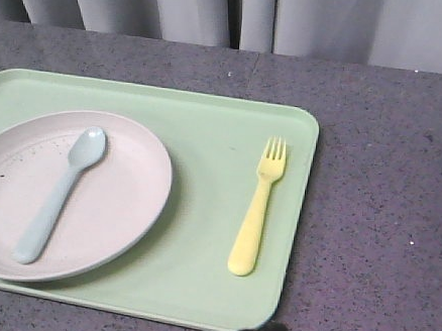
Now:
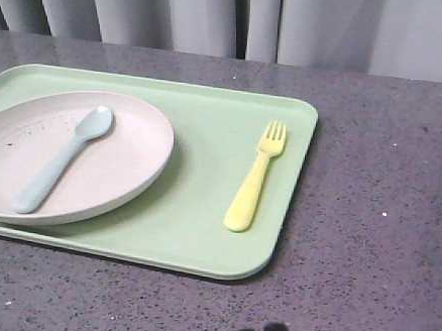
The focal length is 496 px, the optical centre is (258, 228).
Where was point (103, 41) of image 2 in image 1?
[86, 29]
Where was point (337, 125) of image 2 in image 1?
[339, 135]
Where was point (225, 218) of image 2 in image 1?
[229, 261]
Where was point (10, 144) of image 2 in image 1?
[3, 176]
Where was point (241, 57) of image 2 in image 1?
[235, 45]
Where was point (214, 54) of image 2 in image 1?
[206, 43]
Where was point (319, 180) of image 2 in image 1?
[321, 206]
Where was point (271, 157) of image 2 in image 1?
[273, 183]
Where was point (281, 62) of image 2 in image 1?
[277, 51]
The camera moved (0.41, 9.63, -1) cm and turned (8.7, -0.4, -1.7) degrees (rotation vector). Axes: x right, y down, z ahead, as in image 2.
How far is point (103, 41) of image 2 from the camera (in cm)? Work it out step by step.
Match in image 1: (86, 29)
Lens distortion: small
Without the rotation = (86, 29) rotated by (-8.7, 0.4, 1.7) degrees = (103, 108)
Disparity in y = 108 - 41 = 67 px
Pixels from centre = 108 - 228 = -120 px
Depth = (focal length * move down - pixels from centre * move ahead) / disparity = (496 * 9.63 - (-120) * (-1)) / 67 = (4776.48 - 120) / 67 = 4656.48 / 67 = 69.5 cm
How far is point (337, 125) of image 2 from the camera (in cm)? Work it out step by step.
Match in image 1: (339, 135)
Lens distortion: small
Without the rotation = (339, 135) rotated by (-8.7, 0.4, 1.7) degrees = (343, 214)
Disparity in y = 214 - 125 = 89 px
Pixels from centre = 214 - 228 = -14 px
Depth = (focal length * move down - pixels from centre * move ahead) / disparity = (496 * 9.63 - (-14) * (-1)) / 89 = (4776.48 - 14) / 89 = 4762.48 / 89 = 53.5 cm
